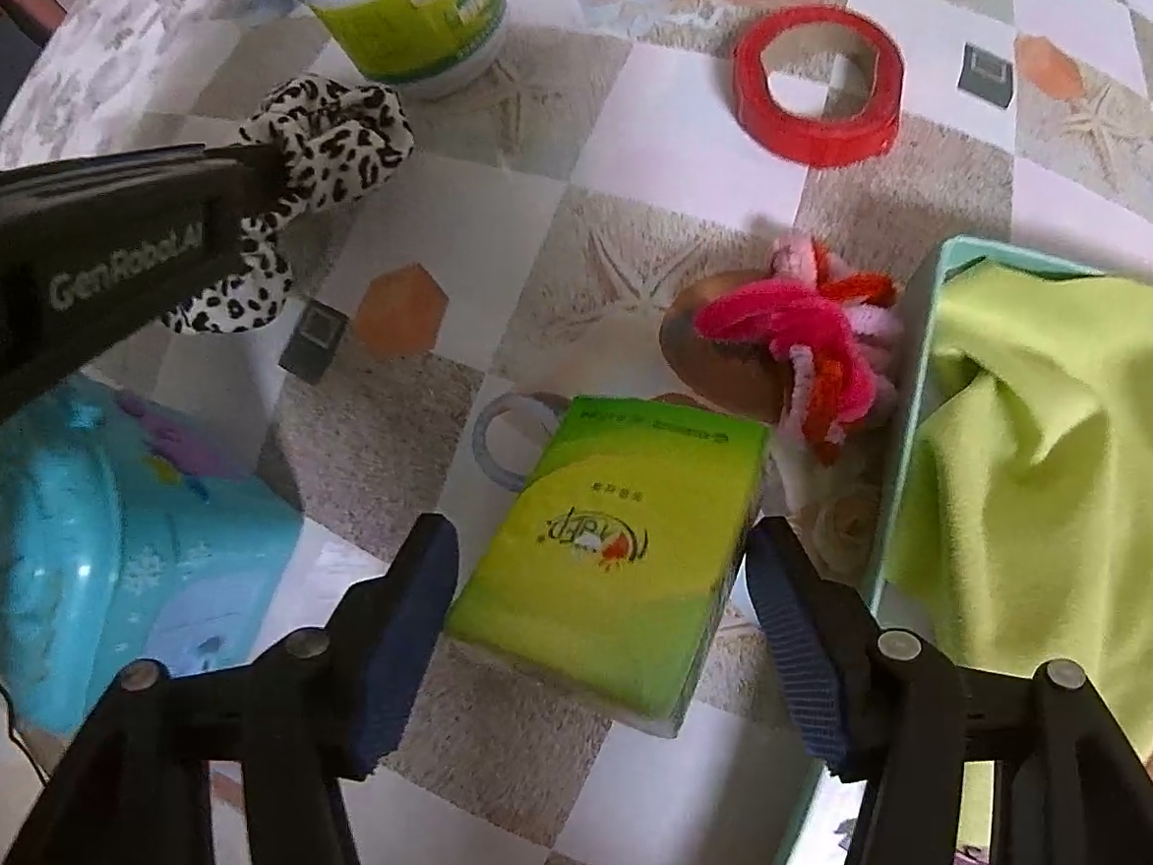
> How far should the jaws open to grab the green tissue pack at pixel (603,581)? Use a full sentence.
A grasp on the green tissue pack at pixel (603,581) requires a jaw opening of about 1.7 inches.
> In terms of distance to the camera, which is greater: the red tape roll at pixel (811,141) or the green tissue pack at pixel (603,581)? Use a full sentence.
Between the green tissue pack at pixel (603,581) and the red tape roll at pixel (811,141), the one that lies farther from the camera is the red tape roll.
